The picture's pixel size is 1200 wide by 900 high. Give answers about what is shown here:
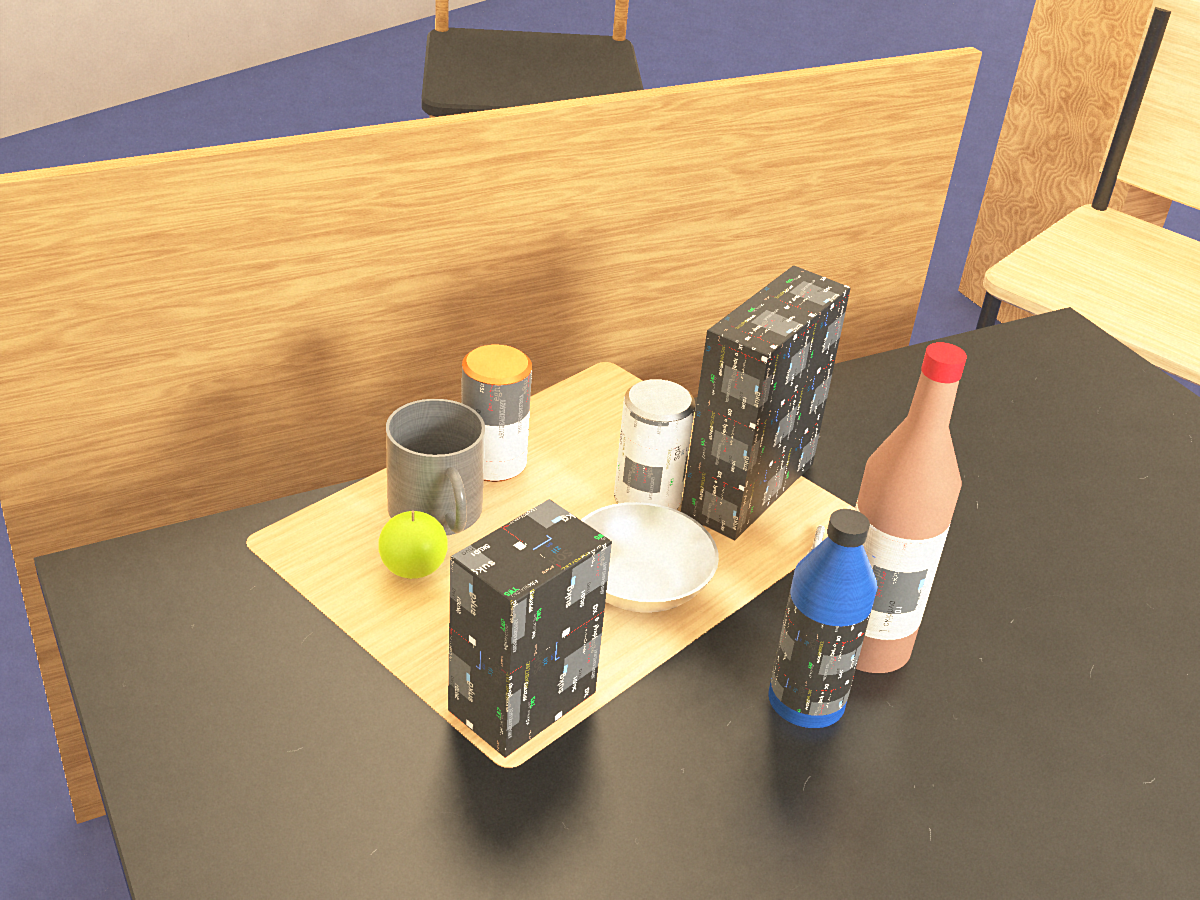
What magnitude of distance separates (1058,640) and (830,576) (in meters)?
0.311

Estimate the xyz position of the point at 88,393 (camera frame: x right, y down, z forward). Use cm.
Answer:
(-53.9, -5.9, 144.2)

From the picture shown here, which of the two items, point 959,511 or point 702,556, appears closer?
point 702,556

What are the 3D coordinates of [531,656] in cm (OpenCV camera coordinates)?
(-5.1, 15.4, 102.0)

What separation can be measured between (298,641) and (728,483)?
411mm

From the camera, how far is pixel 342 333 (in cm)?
154.9

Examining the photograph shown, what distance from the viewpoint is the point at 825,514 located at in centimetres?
134.0

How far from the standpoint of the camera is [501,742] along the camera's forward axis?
1.058 meters

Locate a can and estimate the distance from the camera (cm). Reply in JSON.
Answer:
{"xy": [500, 406], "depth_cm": 128.2}

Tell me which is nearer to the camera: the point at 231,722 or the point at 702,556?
the point at 231,722

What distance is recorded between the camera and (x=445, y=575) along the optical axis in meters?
1.227

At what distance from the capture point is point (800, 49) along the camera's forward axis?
429.7 centimetres

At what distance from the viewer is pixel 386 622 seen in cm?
117.4

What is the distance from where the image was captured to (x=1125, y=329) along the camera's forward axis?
2.116m

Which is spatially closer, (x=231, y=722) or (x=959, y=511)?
(x=231, y=722)

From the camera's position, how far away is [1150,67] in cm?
229.3

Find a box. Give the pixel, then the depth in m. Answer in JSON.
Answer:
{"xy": [526, 624], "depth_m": 0.993}

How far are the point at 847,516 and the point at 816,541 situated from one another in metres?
0.261

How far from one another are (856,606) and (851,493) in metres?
0.346
